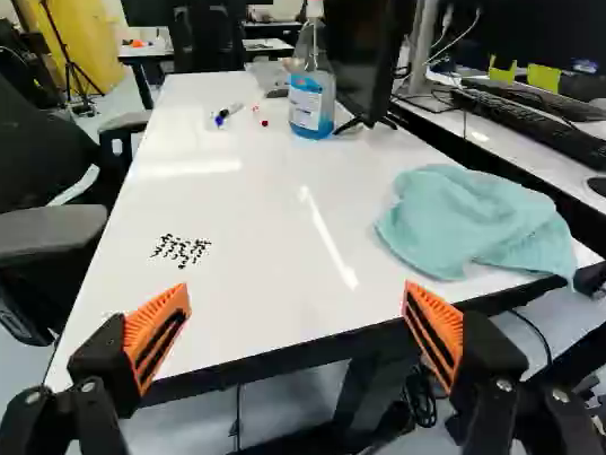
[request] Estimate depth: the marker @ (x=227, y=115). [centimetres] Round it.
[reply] 70 cm from the camera.
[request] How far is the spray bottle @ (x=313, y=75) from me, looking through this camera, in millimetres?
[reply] Somewhere near 527 mm.
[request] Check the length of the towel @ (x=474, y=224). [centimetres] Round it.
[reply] I'd guess 23 cm.
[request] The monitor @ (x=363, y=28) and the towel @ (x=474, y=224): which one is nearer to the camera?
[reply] I'd say the towel.
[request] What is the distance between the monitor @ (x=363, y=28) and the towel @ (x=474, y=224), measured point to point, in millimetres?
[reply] Looks like 414 mm.
